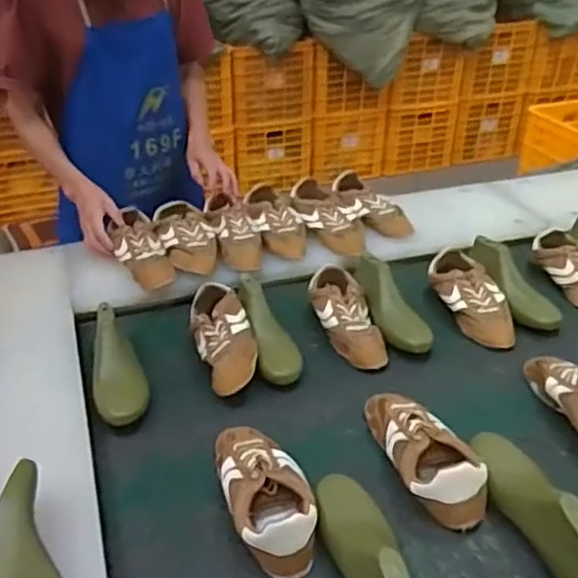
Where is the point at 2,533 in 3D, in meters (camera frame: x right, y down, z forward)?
(-0.300, 0.256, 0.679)

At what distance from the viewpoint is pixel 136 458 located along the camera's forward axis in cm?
92.8

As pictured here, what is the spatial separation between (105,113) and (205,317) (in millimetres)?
504

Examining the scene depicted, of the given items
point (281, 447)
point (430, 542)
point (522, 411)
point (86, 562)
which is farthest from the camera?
point (522, 411)

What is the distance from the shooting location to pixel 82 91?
1.313 metres

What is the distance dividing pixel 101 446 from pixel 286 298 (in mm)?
444

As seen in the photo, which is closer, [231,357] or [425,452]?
[425,452]

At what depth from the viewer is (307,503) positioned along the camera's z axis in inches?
31.87

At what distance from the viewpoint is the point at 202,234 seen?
132.6 cm

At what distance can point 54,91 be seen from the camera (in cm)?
136.2

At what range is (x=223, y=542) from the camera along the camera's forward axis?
820 mm

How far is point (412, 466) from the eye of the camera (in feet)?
2.871

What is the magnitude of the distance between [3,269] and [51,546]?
0.716m

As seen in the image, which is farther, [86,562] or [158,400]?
[158,400]

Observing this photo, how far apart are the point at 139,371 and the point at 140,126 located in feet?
1.938

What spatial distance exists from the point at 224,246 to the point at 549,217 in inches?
27.93

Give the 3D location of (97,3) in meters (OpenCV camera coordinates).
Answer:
(-0.371, -0.552, 1.303)

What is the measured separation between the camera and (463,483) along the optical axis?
827 millimetres

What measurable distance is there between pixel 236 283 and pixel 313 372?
0.238 meters

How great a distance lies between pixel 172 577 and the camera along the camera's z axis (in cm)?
78.1

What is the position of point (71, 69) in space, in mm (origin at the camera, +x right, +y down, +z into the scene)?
(-444, -447, 1365)

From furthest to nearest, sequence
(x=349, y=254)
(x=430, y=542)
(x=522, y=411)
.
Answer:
(x=349, y=254)
(x=522, y=411)
(x=430, y=542)

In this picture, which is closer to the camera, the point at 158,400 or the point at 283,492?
the point at 283,492
